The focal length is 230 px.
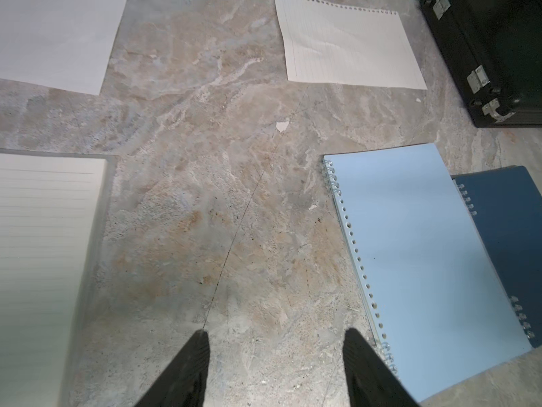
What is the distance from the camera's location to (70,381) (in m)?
0.187

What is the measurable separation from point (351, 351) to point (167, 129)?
0.924ft

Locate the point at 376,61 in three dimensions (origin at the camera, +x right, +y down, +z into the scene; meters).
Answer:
(0.179, -0.224, 0.383)

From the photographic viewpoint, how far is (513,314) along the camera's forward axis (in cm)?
27.1

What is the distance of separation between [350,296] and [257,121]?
8.99 inches

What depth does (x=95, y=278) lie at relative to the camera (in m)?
0.213

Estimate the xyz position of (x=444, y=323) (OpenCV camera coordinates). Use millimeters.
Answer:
(200, 129, 254)

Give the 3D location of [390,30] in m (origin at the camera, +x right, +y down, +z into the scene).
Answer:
(0.221, -0.299, 0.419)

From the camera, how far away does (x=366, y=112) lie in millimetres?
341

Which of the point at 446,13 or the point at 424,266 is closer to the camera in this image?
the point at 424,266

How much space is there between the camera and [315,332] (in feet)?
0.753

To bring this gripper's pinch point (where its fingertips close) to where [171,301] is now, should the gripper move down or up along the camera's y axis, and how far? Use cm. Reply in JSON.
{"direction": "down", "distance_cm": 3.5}

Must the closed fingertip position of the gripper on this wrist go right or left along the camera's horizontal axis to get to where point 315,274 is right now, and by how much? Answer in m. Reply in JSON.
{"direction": "right", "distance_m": 0.046}

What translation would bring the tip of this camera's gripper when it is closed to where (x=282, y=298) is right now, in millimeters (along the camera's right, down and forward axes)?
(9, 41, 140)

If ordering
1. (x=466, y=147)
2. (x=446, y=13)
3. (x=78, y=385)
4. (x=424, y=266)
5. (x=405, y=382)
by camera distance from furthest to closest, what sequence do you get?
(x=446, y=13), (x=466, y=147), (x=424, y=266), (x=405, y=382), (x=78, y=385)

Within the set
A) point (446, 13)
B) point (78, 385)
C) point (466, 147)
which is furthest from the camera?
point (446, 13)

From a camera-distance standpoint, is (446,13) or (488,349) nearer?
(488,349)

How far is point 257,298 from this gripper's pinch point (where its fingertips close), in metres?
0.142

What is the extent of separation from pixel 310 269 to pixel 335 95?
0.245m

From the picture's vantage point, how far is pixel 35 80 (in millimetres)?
271

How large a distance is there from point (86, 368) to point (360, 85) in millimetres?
455

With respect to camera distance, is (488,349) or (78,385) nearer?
(78,385)

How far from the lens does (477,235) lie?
0.301m

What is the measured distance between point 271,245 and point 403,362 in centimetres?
18.0

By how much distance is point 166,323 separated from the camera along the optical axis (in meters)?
0.211

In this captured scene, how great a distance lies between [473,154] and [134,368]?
50.5 cm

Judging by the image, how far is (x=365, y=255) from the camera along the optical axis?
265mm
